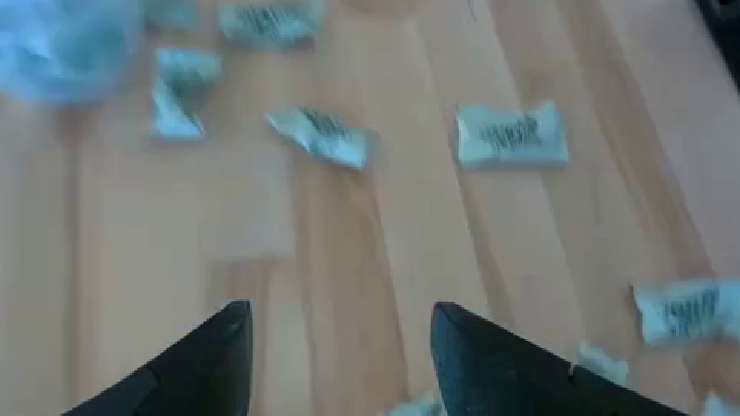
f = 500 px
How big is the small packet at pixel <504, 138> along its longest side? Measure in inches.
2.3 inches end to end.

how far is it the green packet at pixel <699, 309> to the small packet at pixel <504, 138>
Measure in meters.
Close to 0.123 meters.

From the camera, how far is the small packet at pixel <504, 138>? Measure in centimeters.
The small packet at pixel <504, 138> sits about 25.8 centimeters away.

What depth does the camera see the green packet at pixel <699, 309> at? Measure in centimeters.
The camera is 23.6 centimeters from the green packet at pixel <699, 309>.

